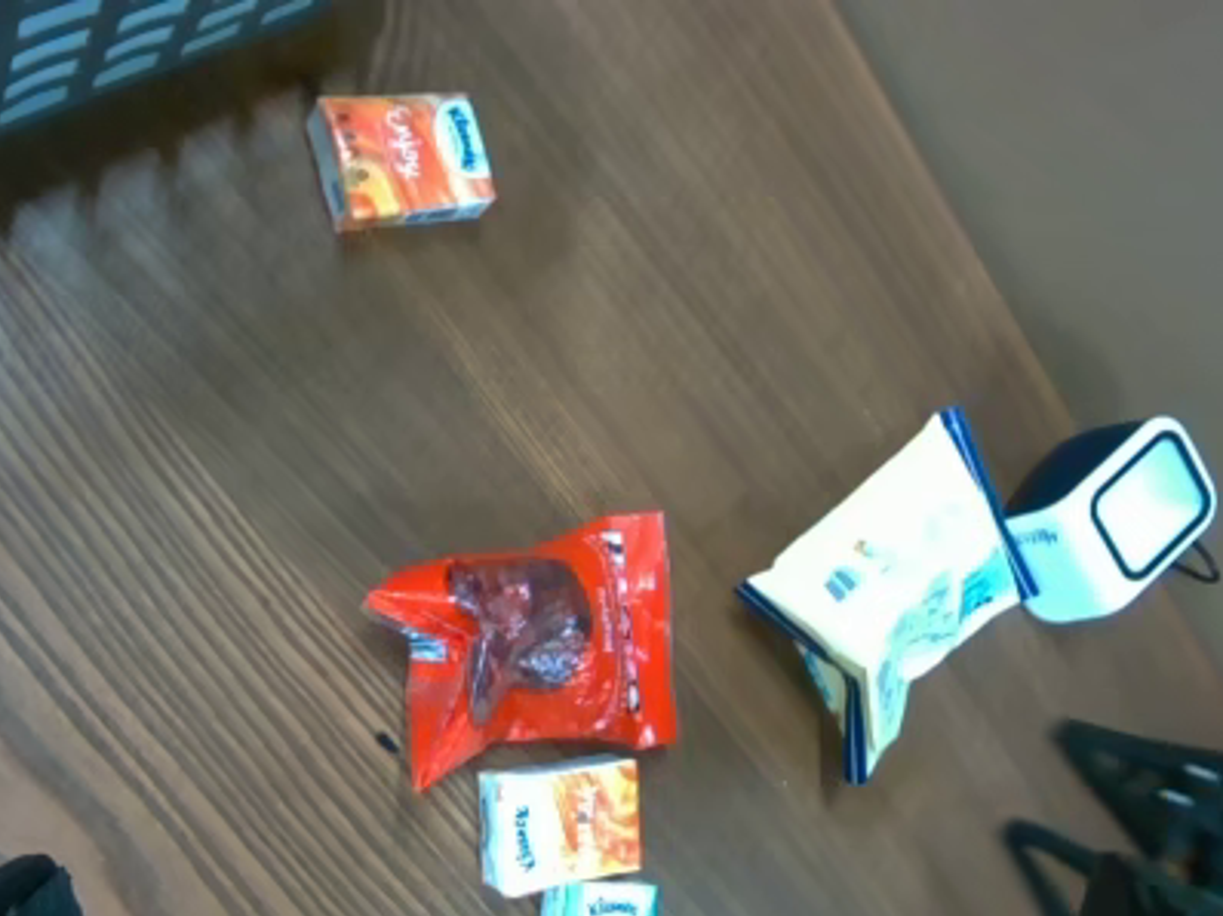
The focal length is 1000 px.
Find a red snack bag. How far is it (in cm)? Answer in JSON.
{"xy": [539, 628], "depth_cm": 42.6}
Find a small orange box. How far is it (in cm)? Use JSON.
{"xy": [397, 142], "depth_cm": 43.6}
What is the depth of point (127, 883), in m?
0.378
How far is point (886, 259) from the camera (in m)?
0.634
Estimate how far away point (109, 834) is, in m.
0.377
